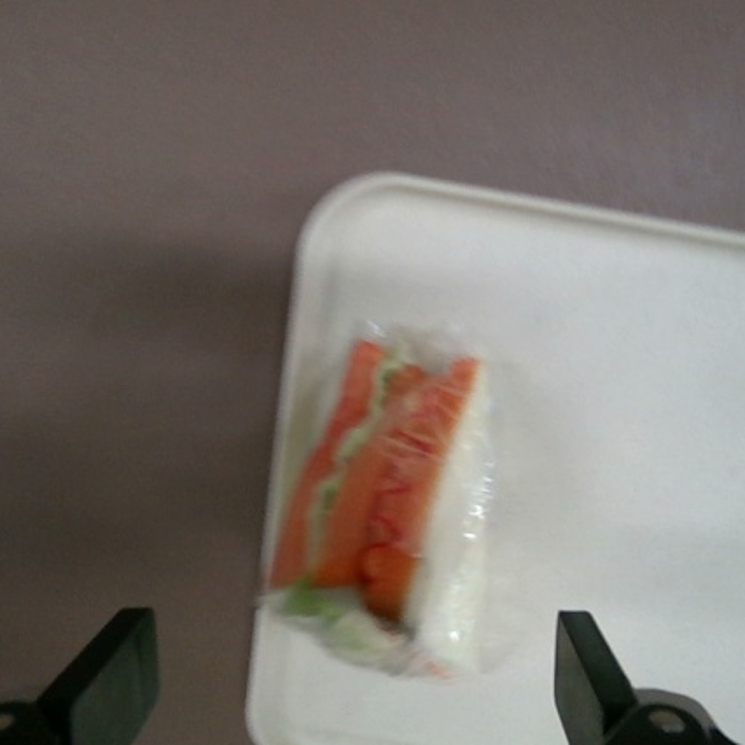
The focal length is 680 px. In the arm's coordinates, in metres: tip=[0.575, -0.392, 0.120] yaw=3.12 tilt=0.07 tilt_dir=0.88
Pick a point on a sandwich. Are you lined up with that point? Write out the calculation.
Sandwich: at (389, 497)
Spot straight below the gripper: (386, 500)
Gap right in the picture ≈ 0.001 m
Gap up in the picture ≈ 0.000 m
Picture right, in the arm's axes = (cos(yaw), sin(yaw)) = (cos(3.12), sin(3.12)) = (-1.000, 0.022)
Picture up, in the arm's axes = (-sin(yaw), cos(yaw)) = (-0.022, -1.000)
Move = gap right · picture right + gap up · picture up = 0.001 · (-1.000, 0.022) + 0.000 · (-0.022, -1.000) = (-0.001, 0.000) m
Goal = tip + move = (0.575, -0.392) + (-0.001, 0.000) = (0.574, -0.392) m
Length of the move = √((-0.001)² + 0.000²) = 0.001 m
Lined up (within 0.02 m)? 0.001 < 0.02, so yes
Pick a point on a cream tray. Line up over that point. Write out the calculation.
Cream tray: at (724, 466)
Spot straight below the gripper: (386, 500)
Gap right in the picture ≈ 0.135 m
Gap up in the picture ≈ -0.001 m
Picture right, in the arm's axes = (cos(yaw), sin(yaw)) = (cos(3.12), sin(3.12)) = (-1.000, 0.022)
Picture up, in the arm's axes = (-sin(yaw), cos(yaw)) = (-0.022, -1.000)
Move = gap right · picture right + gap up · picture up = 0.135 · (-1.000, 0.022) + (-0.001) · (-0.022, -1.000) = (-0.135, 0.004) m
Goal = tip + move = (0.575, -0.392) + (-0.135, 0.004) = (0.440, -0.388) m
Length of the move = √((-0.135)² + 0.004²) = 0.135 m
Lined up to begin with (within 0.02 m)? 0.135 ≥ 0.02, so no
